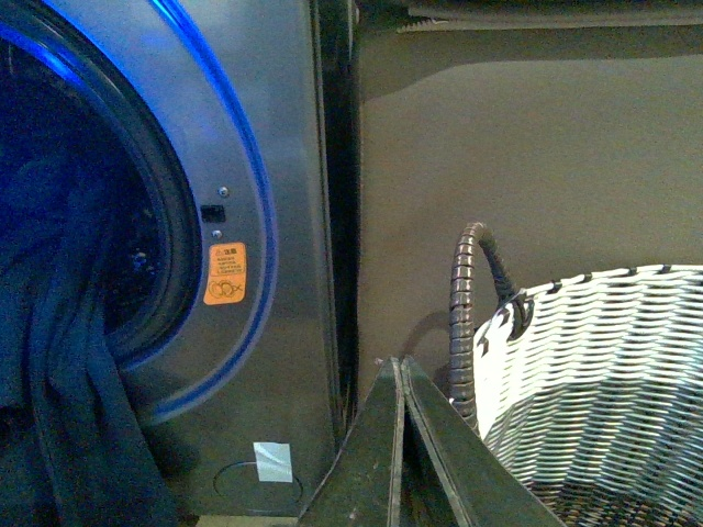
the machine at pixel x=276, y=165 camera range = 32 cm
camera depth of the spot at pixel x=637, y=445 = 45 cm
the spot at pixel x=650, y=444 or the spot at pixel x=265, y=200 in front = the spot at pixel x=265, y=200
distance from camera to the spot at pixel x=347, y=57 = 32 cm
